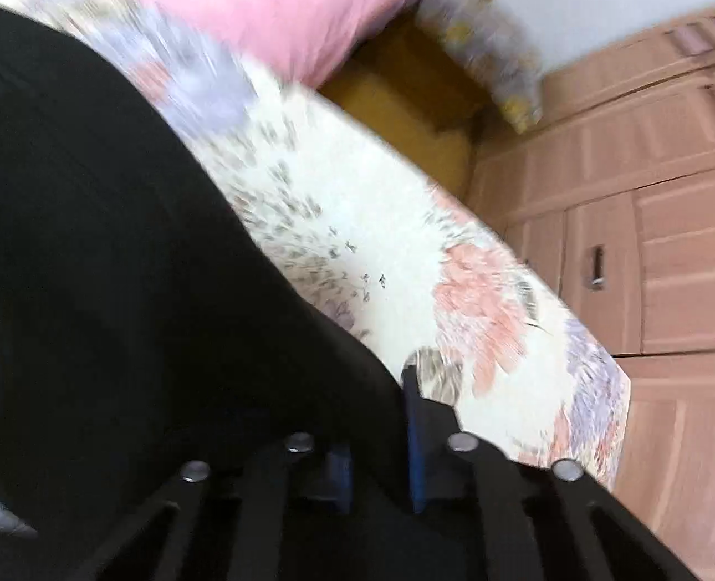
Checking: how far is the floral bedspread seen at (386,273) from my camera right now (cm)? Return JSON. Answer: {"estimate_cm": 20.4}
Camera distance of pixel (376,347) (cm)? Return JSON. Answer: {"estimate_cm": 19.3}
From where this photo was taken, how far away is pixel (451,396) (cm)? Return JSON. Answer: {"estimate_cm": 21.8}
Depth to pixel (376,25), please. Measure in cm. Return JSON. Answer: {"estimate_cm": 54.8}
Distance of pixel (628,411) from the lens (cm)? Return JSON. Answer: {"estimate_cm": 42.9}
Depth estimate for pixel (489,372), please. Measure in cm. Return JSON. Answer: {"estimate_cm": 23.9}
